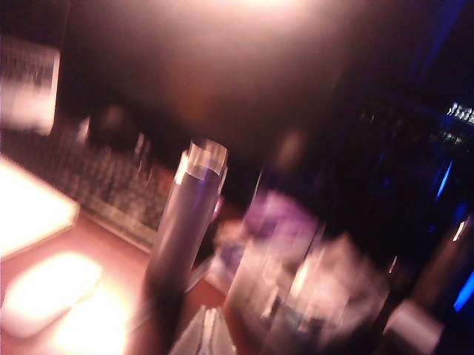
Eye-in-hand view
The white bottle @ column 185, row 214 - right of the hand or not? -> no
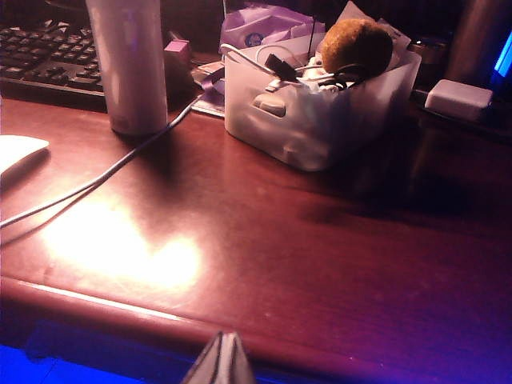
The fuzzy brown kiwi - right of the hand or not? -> yes
